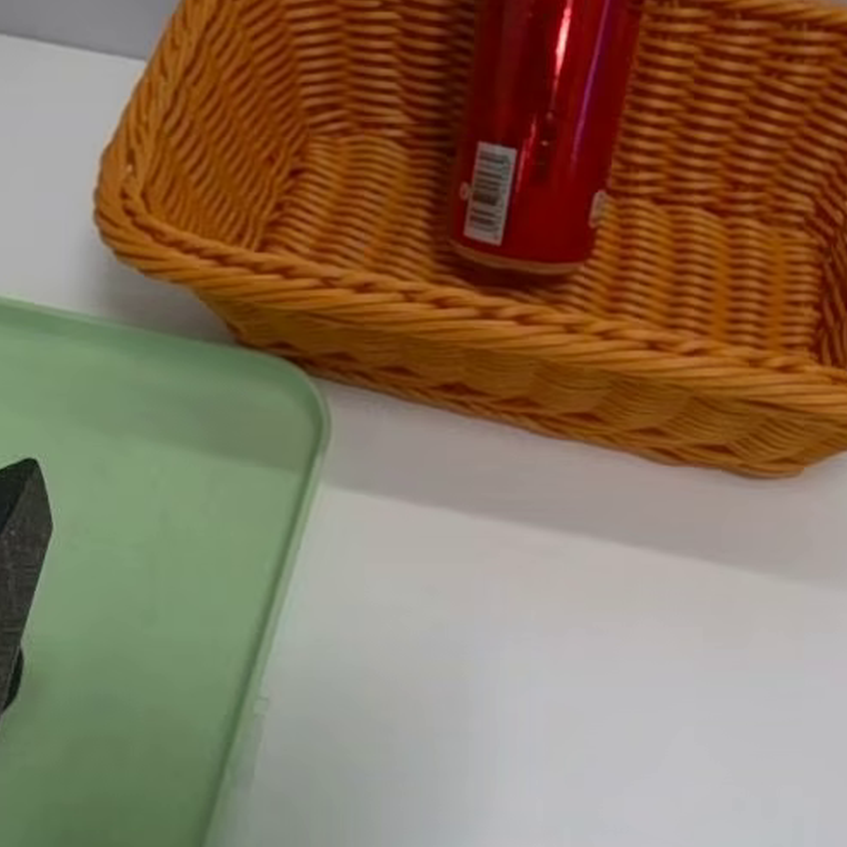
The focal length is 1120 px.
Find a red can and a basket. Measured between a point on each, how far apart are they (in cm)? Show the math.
Red can: at (550, 198), depth ≈ 40.3 cm
Basket: at (787, 323), depth ≈ 44.2 cm
Difference in the image plane ≈ 10.7 cm
Depth difference = 44.2 - 40.3 = 3.9 cm
Distance = sqrt(difference in the image plane^2 + depth difference^2) = sqrt(10.7^2 + 3.9^2) = 11.4 cm
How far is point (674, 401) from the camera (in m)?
0.369
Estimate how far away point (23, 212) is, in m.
0.467
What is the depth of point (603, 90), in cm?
39.3
